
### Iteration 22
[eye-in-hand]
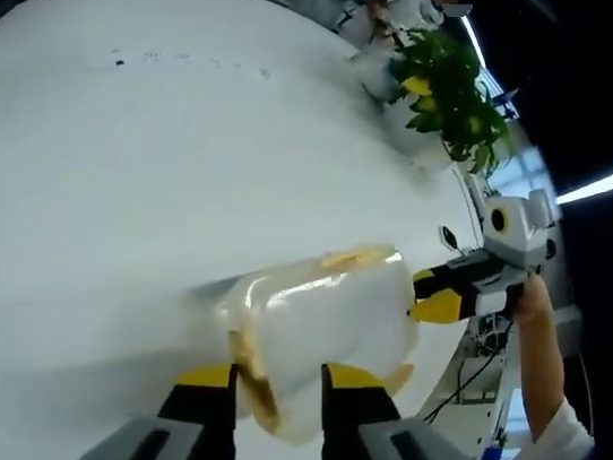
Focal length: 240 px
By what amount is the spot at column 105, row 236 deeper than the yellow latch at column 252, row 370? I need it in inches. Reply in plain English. Around 1.2 inches deeper.
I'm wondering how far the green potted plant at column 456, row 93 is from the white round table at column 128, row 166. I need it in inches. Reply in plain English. 21.8 inches
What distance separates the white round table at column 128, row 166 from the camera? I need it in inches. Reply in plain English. It's about 5.9 inches away.
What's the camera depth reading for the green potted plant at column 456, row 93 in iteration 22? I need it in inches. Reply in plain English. Roughly 14.2 inches from the viewpoint.
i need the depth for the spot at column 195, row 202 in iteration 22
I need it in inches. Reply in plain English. Around 7.1 inches.

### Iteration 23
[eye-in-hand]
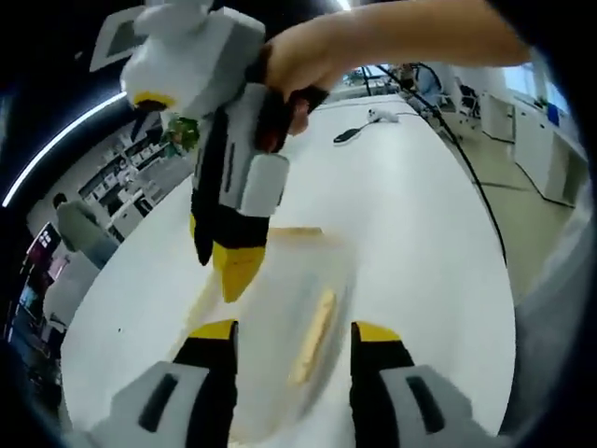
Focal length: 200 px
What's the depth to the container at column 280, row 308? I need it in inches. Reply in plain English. Around 8.2 inches.
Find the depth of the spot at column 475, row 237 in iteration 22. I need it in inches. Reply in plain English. 40.0 inches from the camera.
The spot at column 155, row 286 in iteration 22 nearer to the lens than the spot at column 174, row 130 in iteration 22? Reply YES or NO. YES
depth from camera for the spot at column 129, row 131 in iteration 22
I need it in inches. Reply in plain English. Around 6.1 inches.
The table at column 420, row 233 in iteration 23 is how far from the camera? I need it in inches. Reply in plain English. Looks like 8.4 inches.
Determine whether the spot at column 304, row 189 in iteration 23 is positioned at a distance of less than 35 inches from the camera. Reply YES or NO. YES
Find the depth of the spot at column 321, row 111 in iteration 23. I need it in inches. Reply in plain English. That's 43.9 inches.
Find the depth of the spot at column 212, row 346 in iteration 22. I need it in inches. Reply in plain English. 5.9 inches from the camera.
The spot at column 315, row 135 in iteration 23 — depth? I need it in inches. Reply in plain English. Roughly 26.3 inches from the viewpoint.
